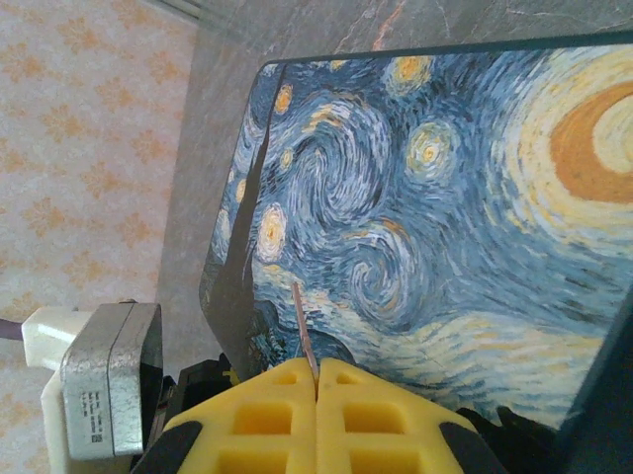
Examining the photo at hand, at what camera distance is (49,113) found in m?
0.573

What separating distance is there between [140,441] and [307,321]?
7.6cm

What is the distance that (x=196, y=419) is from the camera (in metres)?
0.065

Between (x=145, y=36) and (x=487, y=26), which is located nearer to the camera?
(x=487, y=26)

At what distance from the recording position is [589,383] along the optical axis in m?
0.063

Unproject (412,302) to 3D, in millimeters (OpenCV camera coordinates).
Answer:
(22, 16, 92)

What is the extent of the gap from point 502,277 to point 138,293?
667 millimetres

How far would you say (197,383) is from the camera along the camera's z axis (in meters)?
0.191

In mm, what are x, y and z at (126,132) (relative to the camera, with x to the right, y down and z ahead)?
(-320, -166, 632)

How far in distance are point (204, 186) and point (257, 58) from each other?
0.162 m

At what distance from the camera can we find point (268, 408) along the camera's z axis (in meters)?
0.072

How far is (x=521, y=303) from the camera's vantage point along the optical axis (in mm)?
73

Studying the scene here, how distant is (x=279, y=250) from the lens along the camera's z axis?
0.140 m

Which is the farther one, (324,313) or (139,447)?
(139,447)

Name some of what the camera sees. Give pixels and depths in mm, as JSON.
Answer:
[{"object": "key", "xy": [303, 321], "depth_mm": 120}]

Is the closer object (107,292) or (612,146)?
(612,146)

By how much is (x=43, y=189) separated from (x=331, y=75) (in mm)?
605

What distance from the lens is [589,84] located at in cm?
6.7
